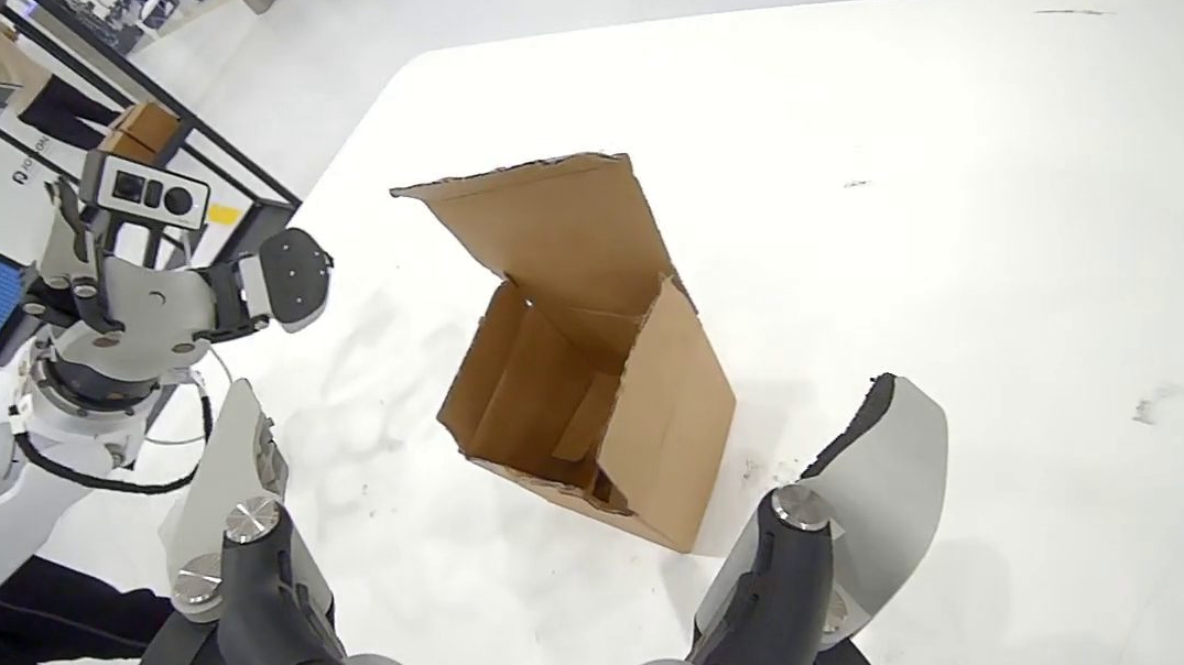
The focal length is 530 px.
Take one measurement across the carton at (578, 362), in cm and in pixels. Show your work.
Actual size ≈ 10.8 cm
Edges: (449, 389), (706, 336)
Size in the image = sqrt((706 - 449)^2 + (389 - 336)^2) = 262 px
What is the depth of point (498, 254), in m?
0.217
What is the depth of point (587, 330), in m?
0.252
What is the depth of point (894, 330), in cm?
23.6
